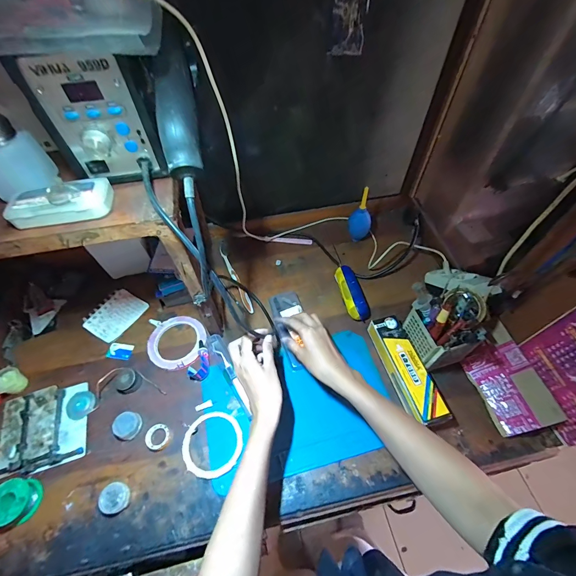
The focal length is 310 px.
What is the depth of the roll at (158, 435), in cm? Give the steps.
Endpoints: (157, 423), (157, 451)
True size ≈ 4.3 cm
Size in the image = 451 - 423 = 28 px
Distance = focal length × true size / size in the image = 310 × 4.3 / 28 = 47.6 cm
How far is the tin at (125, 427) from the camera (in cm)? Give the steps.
Endpoints: (111, 426), (142, 426)
True size ≈ 4.8 cm
Size in the image = 142 - 111 = 31 px
Distance = focal length × true size / size in the image = 310 × 4.8 / 31 = 48.0 cm
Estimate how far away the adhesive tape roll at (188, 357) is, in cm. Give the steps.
Endpoints: (147, 342), (205, 342)
True size ≈ 10.9 cm
Size in the image = 205 - 147 = 58 px
Distance = focal length × true size / size in the image = 310 × 10.9 / 58 = 58.3 cm
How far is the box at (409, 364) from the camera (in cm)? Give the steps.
Endpoints: (377, 319), (436, 424)
True size ≈ 20.5 cm
Size in the image = √((436 - 377)² + (424 - 319)²) = 120 px
Distance = focal length × true size / size in the image = 310 × 20.5 / 120 = 53.0 cm
